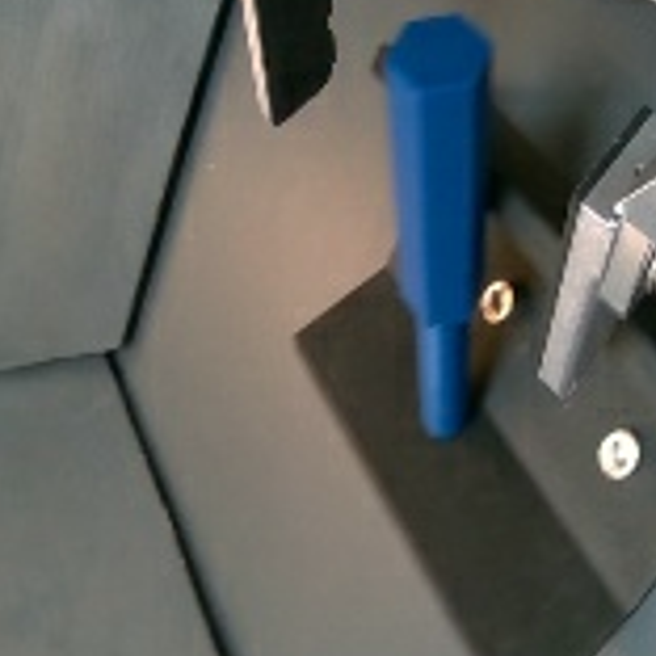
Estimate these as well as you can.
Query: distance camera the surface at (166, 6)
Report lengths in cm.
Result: It's about 32.7 cm away.
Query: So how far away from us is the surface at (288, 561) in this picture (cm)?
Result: About 29.7 cm.
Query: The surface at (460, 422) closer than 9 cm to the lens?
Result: no
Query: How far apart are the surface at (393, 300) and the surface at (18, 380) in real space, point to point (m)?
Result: Best guess: 0.291 m.
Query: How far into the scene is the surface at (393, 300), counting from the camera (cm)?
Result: Roughly 23.5 cm from the viewpoint.
